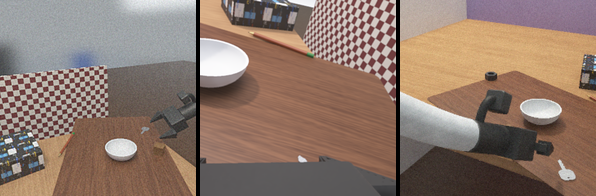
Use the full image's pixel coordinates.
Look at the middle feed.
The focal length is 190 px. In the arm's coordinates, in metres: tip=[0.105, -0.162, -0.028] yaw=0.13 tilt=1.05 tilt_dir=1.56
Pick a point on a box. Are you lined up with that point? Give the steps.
Box: pixel (261, 13)
Spot straight below the gripper: (254, 186)
Error right in the image ~ -0.025 m (measured in the arm's xy plane; from this camera angle, the point appears right of the landing spot)
Error up in the image ~ 0.390 m
Image right, in the arm's axes = (cos(yaw), sin(yaw)) = (cos(0.13), sin(0.13)) = (0.992, 0.130)
Image up, in the arm's axes = (-sin(yaw), cos(yaw)) = (-0.130, 0.992)
Move = error right * image right + error up * image up = -0.025 * (0.992, 0.130) + 0.390 * (-0.130, 0.992) = (-0.076, 0.384) m
New position = tip + move = (0.105, -0.162) + (-0.076, 0.384) = (0.029, 0.222) m
Distance to move = sqrt((-0.076)**2 + 0.384**2) = 0.391 m
Lined up (within 0.02 m)? 0.391 >= 0.02, so no
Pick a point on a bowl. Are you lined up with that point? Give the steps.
Bowl: pixel (206, 61)
Spot straight below the gripper: (254, 186)
Error right in the image ~ -0.084 m
Error up in the image ~ 0.164 m
Image right, in the arm's axes = (cos(yaw), sin(yaw)) = (cos(0.13), sin(0.13)) = (0.992, 0.130)
Image up, in the arm's axes = (-sin(yaw), cos(yaw)) = (-0.130, 0.992)
Move = error right * image right + error up * image up = -0.084 * (0.992, 0.130) + 0.164 * (-0.130, 0.992) = (-0.105, 0.152) m
New position = tip + move = (0.105, -0.162) + (-0.105, 0.152) = (0.000, -0.010) m
Distance to move = sqrt((-0.105)**2 + 0.152**2) = 0.185 m
Lined up (within 0.02 m)? 0.185 >= 0.02, so no
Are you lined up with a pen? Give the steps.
Pen: pixel (282, 44)
Spot straight below the gripper: (254, 186)
Error right in the image ~ 0.030 m
Error up in the image ~ 0.297 m
Image right, in the arm's axes = (cos(yaw), sin(yaw)) = (cos(0.13), sin(0.13)) = (0.992, 0.130)
Image up, in the arm's axes = (-sin(yaw), cos(yaw)) = (-0.130, 0.992)
Move = error right * image right + error up * image up = 0.030 * (0.992, 0.130) + 0.297 * (-0.130, 0.992) = (-0.009, 0.299) m
New position = tip + move = (0.105, -0.162) + (-0.009, 0.299) = (0.096, 0.137) m
Distance to move = sqrt((-0.009)**2 + 0.299**2) = 0.299 m
Lined up (within 0.02 m)? 0.299 >= 0.02, so no
